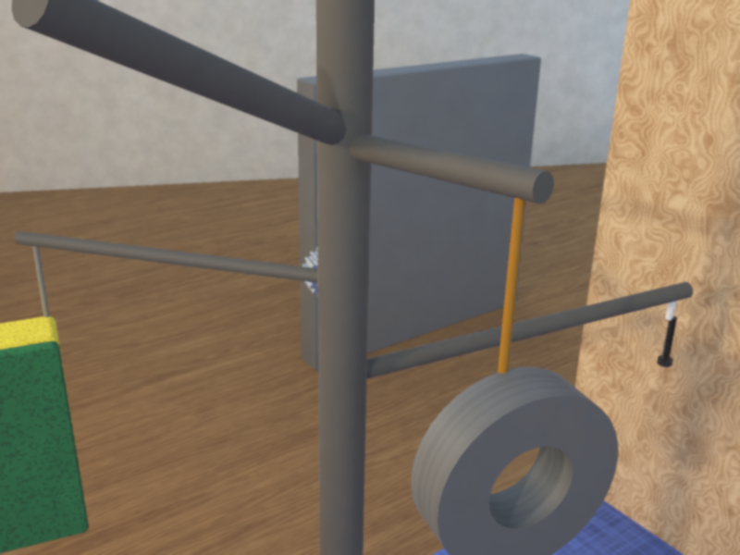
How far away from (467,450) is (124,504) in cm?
151.9

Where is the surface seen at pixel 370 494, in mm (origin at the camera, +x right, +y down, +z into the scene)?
(1, 442, 1663)

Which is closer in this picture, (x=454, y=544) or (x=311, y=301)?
(x=454, y=544)

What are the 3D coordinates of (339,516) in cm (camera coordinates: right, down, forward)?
(-1.4, 10.6, 36.2)

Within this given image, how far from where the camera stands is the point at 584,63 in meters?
3.70

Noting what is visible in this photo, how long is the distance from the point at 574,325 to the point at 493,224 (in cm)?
195.4

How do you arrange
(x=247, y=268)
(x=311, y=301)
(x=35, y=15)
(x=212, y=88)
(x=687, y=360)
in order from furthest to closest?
(x=311, y=301), (x=687, y=360), (x=247, y=268), (x=212, y=88), (x=35, y=15)

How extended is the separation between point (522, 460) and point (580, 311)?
1.47 m

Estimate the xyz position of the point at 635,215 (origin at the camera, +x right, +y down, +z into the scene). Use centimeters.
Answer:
(18.8, -4.4, 57.8)

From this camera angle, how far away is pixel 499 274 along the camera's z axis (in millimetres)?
2396

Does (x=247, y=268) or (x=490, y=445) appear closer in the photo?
(x=490, y=445)

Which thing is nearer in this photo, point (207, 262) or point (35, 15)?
point (35, 15)

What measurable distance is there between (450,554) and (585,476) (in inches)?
2.07

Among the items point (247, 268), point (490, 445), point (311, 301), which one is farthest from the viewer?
point (311, 301)

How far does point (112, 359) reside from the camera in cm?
213.8

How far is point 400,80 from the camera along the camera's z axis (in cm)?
193.9

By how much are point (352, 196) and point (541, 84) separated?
358.7 centimetres

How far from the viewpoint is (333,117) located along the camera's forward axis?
0.28 metres

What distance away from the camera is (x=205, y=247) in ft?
9.37

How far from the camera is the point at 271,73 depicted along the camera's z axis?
340.9cm

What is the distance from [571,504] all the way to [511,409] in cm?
5.3

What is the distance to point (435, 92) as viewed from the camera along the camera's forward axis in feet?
6.61

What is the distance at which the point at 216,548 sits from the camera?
4.964ft
